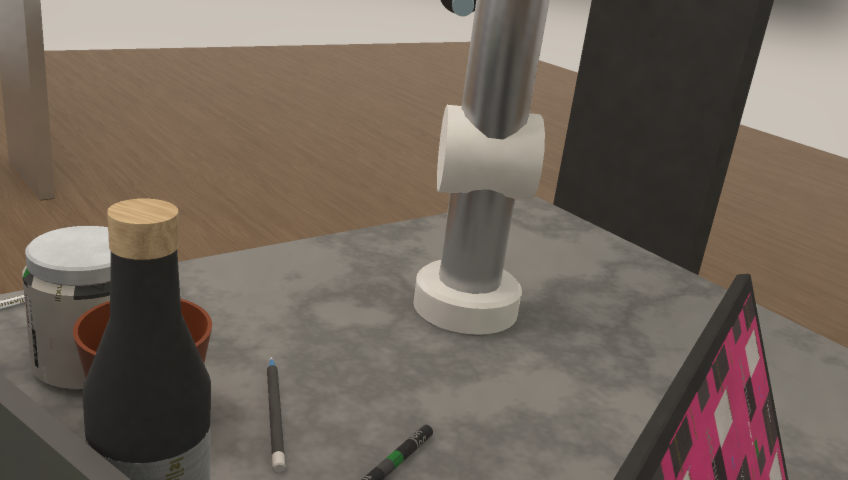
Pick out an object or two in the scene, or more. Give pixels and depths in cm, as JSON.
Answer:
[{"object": "pen", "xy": [275, 418], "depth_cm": 59.6}]

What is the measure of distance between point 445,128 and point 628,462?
1.502ft

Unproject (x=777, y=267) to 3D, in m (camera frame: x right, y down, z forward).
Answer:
(1.249, 0.097, 2.865)

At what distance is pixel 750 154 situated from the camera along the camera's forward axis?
4246mm

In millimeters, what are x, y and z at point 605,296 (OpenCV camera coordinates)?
(194, 60, 866)

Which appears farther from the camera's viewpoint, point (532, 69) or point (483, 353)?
point (483, 353)

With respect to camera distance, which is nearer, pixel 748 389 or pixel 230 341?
pixel 748 389

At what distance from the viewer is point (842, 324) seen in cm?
250.1

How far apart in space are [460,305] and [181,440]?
0.387 m

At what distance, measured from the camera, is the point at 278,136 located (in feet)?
11.850

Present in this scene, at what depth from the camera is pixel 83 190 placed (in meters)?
2.797

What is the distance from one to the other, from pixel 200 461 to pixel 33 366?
0.915 ft

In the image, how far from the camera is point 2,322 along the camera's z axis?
0.688 metres

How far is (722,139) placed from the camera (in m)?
1.382

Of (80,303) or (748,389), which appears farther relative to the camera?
(80,303)

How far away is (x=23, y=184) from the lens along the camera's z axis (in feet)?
9.139

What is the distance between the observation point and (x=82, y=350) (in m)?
0.526

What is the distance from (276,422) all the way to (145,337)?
240mm
